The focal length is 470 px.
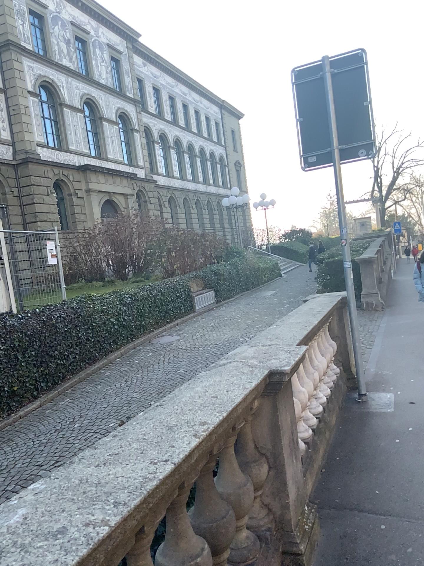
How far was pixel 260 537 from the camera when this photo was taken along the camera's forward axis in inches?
86.4

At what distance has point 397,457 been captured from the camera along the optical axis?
11.3 ft

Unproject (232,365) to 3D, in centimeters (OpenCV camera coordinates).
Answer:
(10, 42, 222)

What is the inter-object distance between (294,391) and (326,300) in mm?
1706

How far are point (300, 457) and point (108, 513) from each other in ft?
7.23

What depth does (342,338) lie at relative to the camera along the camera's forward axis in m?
4.89

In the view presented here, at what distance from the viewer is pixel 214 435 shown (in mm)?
1672

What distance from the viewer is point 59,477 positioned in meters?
1.17

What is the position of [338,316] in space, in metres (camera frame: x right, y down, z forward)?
(1.29, 0.40, 4.78)

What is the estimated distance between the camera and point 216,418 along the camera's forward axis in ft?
5.12

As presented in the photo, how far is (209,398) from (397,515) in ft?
5.66

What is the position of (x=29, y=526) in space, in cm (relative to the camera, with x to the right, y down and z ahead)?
(-37, 51, 96)

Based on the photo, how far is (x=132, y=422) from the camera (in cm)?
153

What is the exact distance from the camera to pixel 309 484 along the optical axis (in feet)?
9.74

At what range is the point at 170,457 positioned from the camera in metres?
1.26

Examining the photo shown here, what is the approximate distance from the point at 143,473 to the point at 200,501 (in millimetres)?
714
